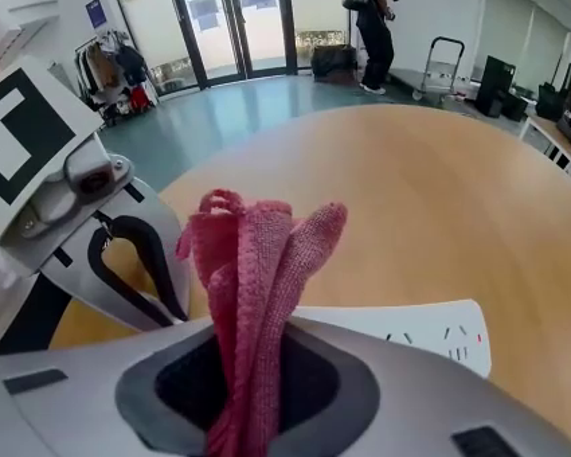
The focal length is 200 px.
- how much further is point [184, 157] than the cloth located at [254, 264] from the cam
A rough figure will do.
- That's about 169 centimetres.
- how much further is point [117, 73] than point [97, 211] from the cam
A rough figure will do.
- That's about 195 centimetres.
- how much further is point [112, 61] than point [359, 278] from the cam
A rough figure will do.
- That's about 168 centimetres.
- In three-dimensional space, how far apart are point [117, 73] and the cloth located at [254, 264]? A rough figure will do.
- I get 413 centimetres.
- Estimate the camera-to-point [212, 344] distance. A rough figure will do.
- 8 centimetres or so.
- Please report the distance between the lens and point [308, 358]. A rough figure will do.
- 7 centimetres or so.
